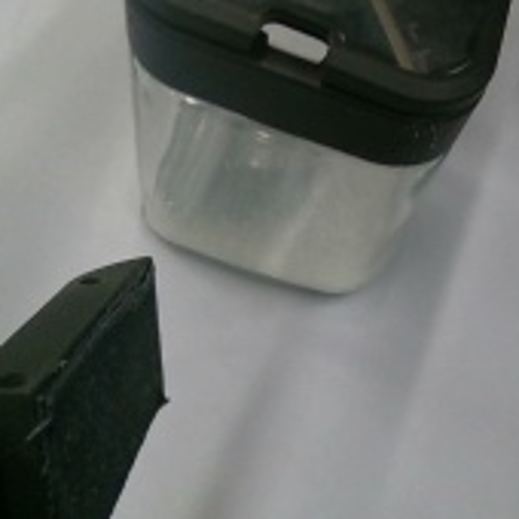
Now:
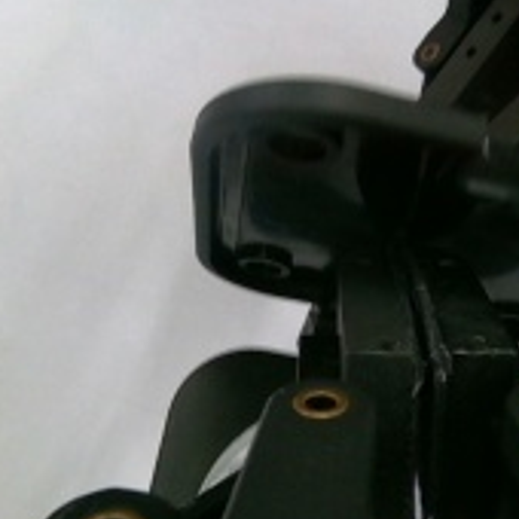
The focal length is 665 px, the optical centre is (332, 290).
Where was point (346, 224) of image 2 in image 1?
out of view
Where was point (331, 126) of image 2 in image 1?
moved
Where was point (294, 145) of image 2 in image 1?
out of view
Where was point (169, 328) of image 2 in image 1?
hidden
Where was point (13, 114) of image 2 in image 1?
out of view
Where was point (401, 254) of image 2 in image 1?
out of view
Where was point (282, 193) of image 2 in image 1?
out of view
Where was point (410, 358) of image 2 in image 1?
on the gripper
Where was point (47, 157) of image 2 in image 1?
out of view
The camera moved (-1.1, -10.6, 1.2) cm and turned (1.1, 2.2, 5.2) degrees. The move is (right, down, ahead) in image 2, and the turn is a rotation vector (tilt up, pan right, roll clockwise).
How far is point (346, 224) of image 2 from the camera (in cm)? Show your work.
In image 1: out of view, so can't triangulate
Depth ≈ 9.8 cm
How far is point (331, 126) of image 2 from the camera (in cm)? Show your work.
In image 1: it moved, so can't triangulate
Depth ≈ 7.9 cm
